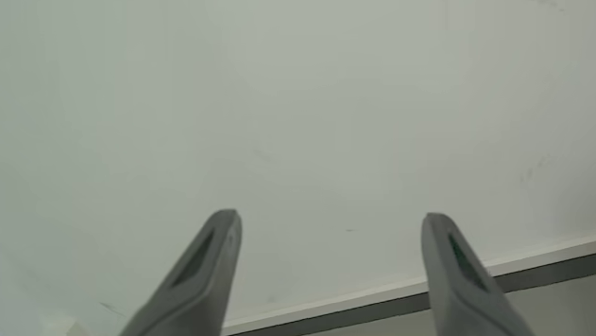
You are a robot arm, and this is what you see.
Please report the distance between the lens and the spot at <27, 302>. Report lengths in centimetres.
About 95.7 cm
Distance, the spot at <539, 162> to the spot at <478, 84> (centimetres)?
About 14.4 cm
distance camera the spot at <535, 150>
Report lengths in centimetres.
About 59.4 cm
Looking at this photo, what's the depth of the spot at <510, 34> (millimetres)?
About 529 mm
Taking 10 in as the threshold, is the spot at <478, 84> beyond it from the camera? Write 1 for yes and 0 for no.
1
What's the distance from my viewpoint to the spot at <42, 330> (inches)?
About 39.1 in
